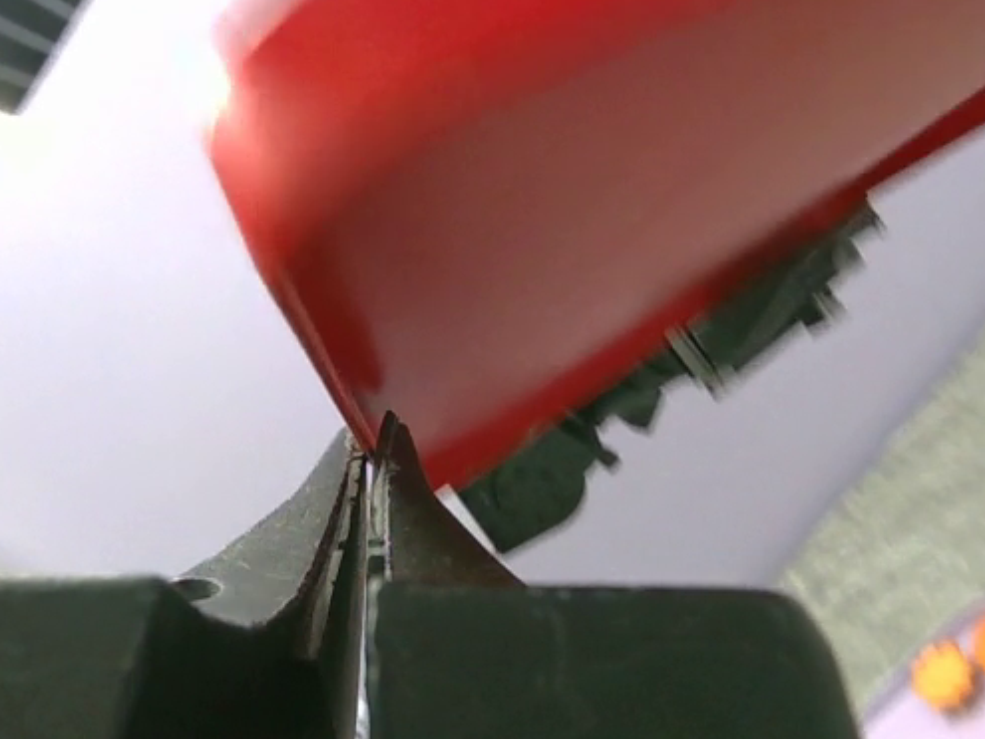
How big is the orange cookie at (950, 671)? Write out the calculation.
Real span ≈ 3.9 cm
Edge pixels: (923, 699), (966, 657)
Span in the image = √((966 − 923)² + (699 − 657)²) = 60 px
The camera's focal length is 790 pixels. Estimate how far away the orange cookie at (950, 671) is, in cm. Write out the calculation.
Distance from the camera = focal length × real span / span in the image = 790 × 3.9 / 60 = 51.4 cm
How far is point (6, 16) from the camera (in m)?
2.67
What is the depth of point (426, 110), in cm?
10.0
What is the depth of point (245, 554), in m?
0.09
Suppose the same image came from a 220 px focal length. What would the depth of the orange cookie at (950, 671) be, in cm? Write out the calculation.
Distance from the camera = focal length × real span / span in the image = 220 × 3.9 / 60 = 14.3 cm
